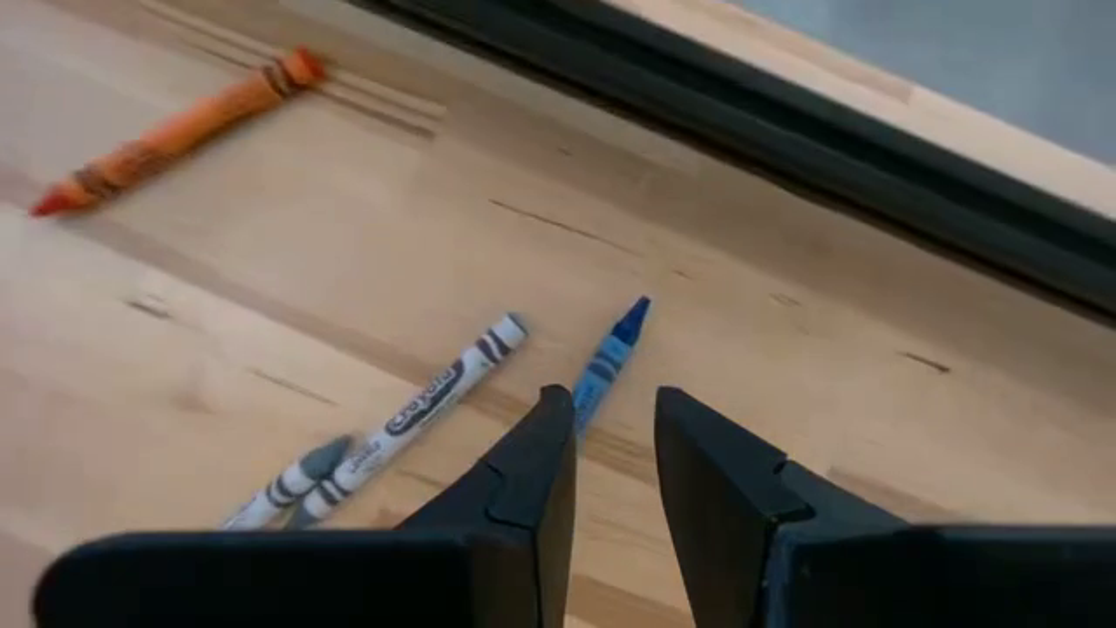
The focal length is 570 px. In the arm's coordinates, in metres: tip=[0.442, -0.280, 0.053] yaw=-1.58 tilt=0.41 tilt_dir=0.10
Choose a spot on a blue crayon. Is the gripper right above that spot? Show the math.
Blue crayon: pixel (609, 356)
Spot straight below the gripper: (615, 387)
Offset right in the picture ≈ -0.001 m
Offset up in the picture ≈ 0.009 m
Picture right, in the arm's axes = (cos(yaw), sin(yaw)) = (cos(-1.58), sin(-1.58)) = (-0.009, -1.000)
Picture up, in the arm's axes = (-sin(yaw), cos(yaw)) = (1.000, -0.009)
Move = offset right × picture right + offset up × picture up = -0.001 × (-0.009, -1.000) + 0.009 × (1.000, -0.009) = (0.009, 0.001) m
New position = tip + move = (0.442, -0.280) + (0.009, 0.001) = (0.451, -0.279) m
Distance to move = √(0.009² + 0.001²) = 0.009 m
Lined up (within 0.02 m)? 0.009 < 0.02, so yes
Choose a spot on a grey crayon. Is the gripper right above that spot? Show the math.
Grey crayon: pixel (428, 405)
Spot straight below the gripper: (615, 387)
Offset right in the picture ≈ -0.053 m
Offset up in the picture ≈ -0.005 m
Picture right, in the arm's axes = (cos(yaw), sin(yaw)) = (cos(-1.58), sin(-1.58)) = (-0.009, -1.000)
Picture up, in the arm's axes = (-sin(yaw), cos(yaw)) = (1.000, -0.009)
Move = offset right × picture right + offset up × picture up = -0.053 × (-0.009, -1.000) + (-0.005) × (1.000, -0.009) = (-0.005, 0.053) m
New position = tip + move = (0.442, -0.280) + (-0.005, 0.053) = (0.437, -0.227) m
Distance to move = √((-0.005)² + 0.053²) = 0.053 m
Lined up (within 0.02 m)? 0.053 ≥ 0.02, so no
